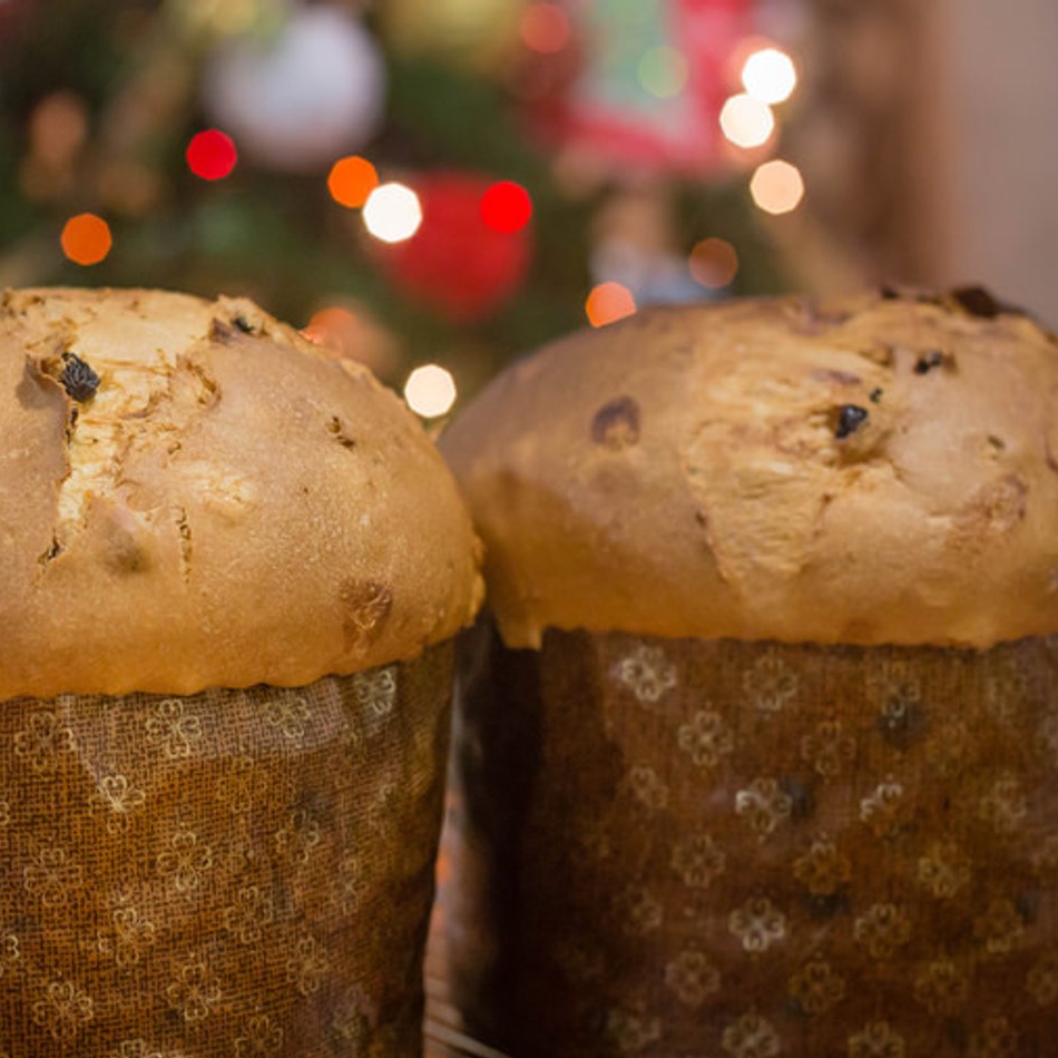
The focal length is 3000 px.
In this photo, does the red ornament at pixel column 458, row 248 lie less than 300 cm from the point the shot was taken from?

yes

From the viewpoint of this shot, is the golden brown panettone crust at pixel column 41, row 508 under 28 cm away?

no

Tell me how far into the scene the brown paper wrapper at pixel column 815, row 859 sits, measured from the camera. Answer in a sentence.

From where the picture was taken, the brown paper wrapper at pixel column 815, row 859 is about 69 cm away.

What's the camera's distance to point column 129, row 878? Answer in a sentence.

The range from the camera to point column 129, row 878 is 63 cm.

